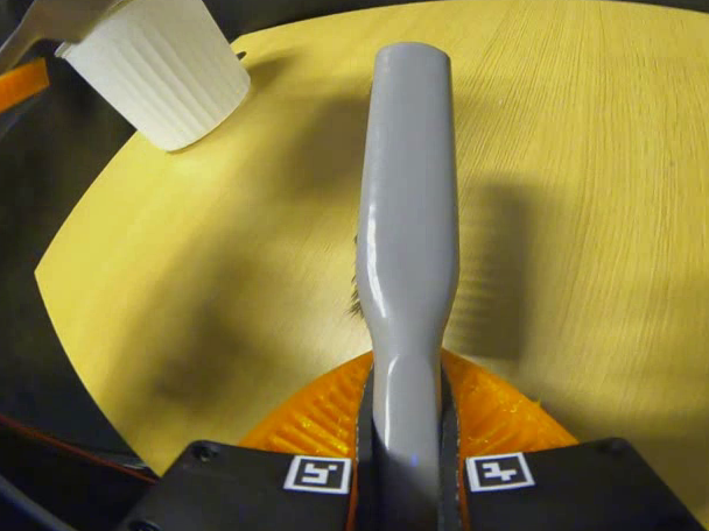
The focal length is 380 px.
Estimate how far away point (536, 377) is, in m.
0.146
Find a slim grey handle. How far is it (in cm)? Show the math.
Pixel: (409, 183)
Edge pixels: (360, 296), (453, 296)
Size in the image = 453 - 360 = 93 px
True size: about 2.5 cm
Depth = focal length * true size / size in the image = 380 * 2.5 / 93 = 10.2 cm
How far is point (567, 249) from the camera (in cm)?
17.2
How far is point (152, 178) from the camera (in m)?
0.345
